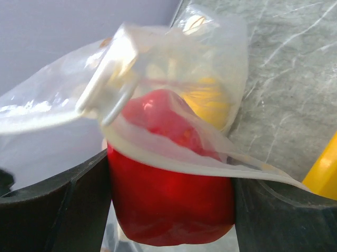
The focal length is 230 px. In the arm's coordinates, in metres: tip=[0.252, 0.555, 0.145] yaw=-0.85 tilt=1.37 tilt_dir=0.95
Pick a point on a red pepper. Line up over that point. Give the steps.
Red pepper: at (170, 199)
Where the gripper would land: (269, 176)
Error right in the picture ~ 0.023 m, ignoring height (the point only appears left of the landing spot because of the viewpoint)
Error up in the picture ~ -0.031 m
Picture right, in the arm's axes = (cos(yaw), sin(yaw)) = (cos(-0.85), sin(-0.85)) = (0.660, -0.751)
Picture up, in the arm's axes = (-sin(yaw), cos(yaw)) = (0.751, 0.660)
Move = error right * picture right + error up * picture up = 0.023 * (0.660, -0.751) + (-0.031) * (0.751, 0.660) = (-0.008, -0.038) m
Goal = tip + move = (0.252, 0.555) + (-0.008, -0.038) = (0.244, 0.517) m
Length of the move = sqrt((-0.008)**2 + (-0.038)**2) = 0.039 m
Lined up to begin with (within 0.02 m)? 0.039 >= 0.02, so no
